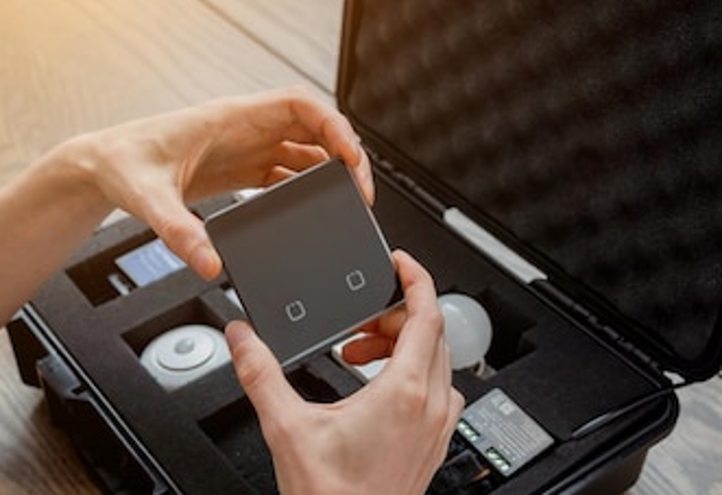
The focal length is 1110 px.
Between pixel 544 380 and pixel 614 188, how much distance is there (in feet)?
0.49

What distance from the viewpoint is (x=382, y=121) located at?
1002 mm

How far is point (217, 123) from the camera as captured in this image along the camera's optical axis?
0.82 m

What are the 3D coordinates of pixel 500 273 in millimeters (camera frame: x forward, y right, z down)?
(888, 109, 21)

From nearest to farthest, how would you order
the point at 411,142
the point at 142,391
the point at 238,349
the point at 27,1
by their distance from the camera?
the point at 238,349, the point at 142,391, the point at 411,142, the point at 27,1

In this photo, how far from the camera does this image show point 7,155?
1.10 m

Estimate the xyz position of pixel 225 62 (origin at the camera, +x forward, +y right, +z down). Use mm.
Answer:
(1238, -150, -205)

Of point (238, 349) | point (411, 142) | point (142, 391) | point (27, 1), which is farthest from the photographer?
point (27, 1)

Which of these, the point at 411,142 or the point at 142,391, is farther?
the point at 411,142

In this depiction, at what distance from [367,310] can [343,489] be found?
146 mm

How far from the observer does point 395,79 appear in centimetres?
97

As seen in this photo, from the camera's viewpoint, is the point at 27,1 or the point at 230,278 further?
the point at 27,1

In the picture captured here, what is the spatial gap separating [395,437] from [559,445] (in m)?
0.17

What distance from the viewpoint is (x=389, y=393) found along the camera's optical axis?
2.11 ft

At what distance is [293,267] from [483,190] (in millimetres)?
263

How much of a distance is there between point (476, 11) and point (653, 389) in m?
0.31

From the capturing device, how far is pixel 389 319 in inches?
29.4

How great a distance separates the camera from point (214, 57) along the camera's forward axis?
1245 millimetres

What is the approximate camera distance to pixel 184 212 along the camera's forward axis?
28.9 inches

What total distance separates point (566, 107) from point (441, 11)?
0.45 ft

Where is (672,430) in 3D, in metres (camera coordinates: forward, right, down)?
(0.83, 0.23, 0.13)

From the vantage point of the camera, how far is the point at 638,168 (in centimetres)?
81

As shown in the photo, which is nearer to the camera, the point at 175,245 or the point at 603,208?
the point at 175,245
